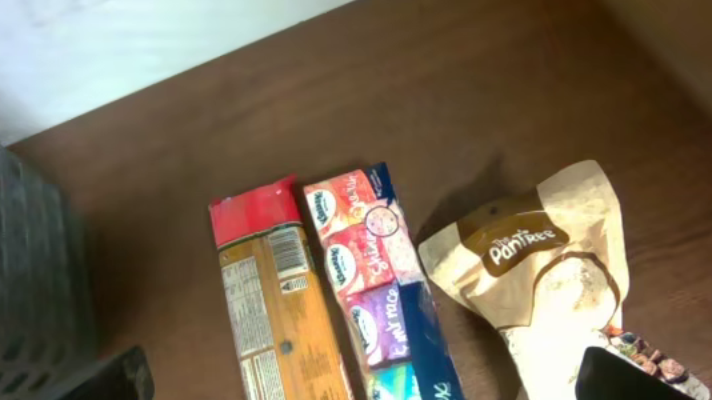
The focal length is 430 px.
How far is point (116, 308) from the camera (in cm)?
41.9
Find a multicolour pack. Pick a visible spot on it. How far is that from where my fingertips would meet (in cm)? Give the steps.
Where the fingertips would meet: pixel (364, 368), depth ≈ 9.5 cm
Multicolour pack: pixel (415, 396), depth ≈ 28.5 cm
Ahead = object depth - fingertip depth = 28.5 - 9.5 = 19.0 cm
Right of the fingertips ≈ 3.3 cm
Down from the fingertips ≈ 8.9 cm
Total distance = √(ahead² + right² + down²) = √(19.0² + 3.3² + 8.9²) = 21.2 cm
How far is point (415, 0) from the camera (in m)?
0.52
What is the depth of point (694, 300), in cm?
33.8
